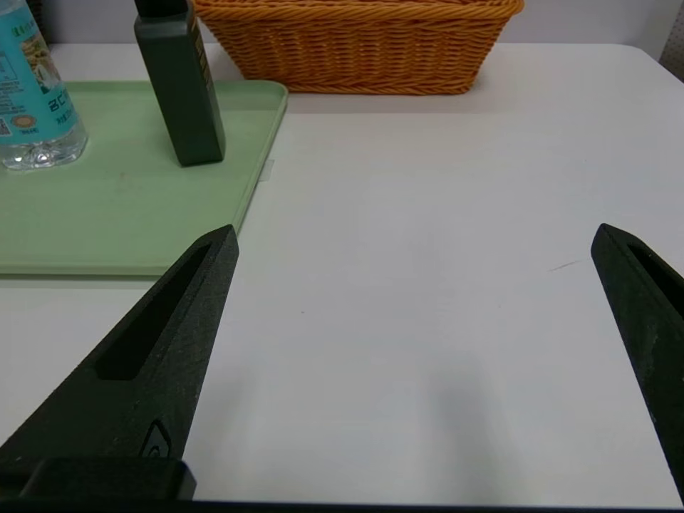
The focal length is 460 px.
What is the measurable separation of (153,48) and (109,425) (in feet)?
0.947

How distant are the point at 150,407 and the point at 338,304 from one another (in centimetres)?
17.4

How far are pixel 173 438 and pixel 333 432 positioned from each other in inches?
4.75

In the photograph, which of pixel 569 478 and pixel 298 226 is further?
pixel 298 226

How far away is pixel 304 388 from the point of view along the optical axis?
0.209 meters

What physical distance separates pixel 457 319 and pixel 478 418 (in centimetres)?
5.5

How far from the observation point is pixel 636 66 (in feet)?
1.579

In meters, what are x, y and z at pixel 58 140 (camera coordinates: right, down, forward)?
(-0.210, -0.087, 0.358)

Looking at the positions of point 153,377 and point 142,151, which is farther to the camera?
point 142,151

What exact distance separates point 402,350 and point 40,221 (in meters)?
0.253

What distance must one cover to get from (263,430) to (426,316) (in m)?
0.096

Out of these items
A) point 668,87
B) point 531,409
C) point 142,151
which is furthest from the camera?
point 668,87

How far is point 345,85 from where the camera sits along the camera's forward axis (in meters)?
0.444

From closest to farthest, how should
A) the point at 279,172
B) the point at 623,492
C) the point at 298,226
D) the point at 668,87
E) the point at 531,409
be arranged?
the point at 623,492 → the point at 531,409 → the point at 298,226 → the point at 279,172 → the point at 668,87

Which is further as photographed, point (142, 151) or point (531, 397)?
point (142, 151)

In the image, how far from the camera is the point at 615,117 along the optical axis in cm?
39.4

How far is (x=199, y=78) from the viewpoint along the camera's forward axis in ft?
1.030

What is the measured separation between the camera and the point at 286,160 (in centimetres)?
35.8

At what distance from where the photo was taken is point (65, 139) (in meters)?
0.363

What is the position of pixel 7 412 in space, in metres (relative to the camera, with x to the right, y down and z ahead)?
(-0.145, 0.068, 0.210)

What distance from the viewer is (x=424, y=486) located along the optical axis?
0.174m

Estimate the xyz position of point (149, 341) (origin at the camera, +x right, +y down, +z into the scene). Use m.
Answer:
(-0.035, 0.016, 0.088)

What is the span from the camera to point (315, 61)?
426mm
